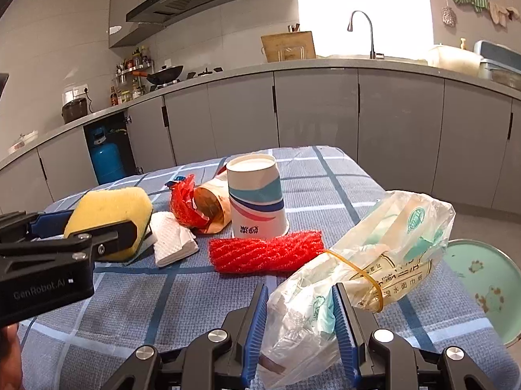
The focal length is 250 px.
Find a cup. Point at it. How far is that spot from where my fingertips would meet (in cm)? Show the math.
Where the fingertips would meet: at (299, 297), depth ≈ 12.9 cm
Cup: at (256, 195), depth ≈ 23.1 cm
Ahead = object depth - fingertip depth = 23.1 - 12.9 = 10.2 cm
Right of the fingertips ≈ -4.0 cm
Down from the fingertips ≈ -6.9 cm
Straight-line distance = √(ahead² + right² + down²) = √(10.2² + (-4.0)² + (-6.9)²) = 12.9 cm
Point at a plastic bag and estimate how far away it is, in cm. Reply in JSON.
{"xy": [376, 258], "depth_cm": 13.8}
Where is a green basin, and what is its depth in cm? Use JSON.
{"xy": [495, 286], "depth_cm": 35.4}
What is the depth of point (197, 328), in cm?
17.1
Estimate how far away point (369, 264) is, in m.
0.136
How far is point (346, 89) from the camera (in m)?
1.015
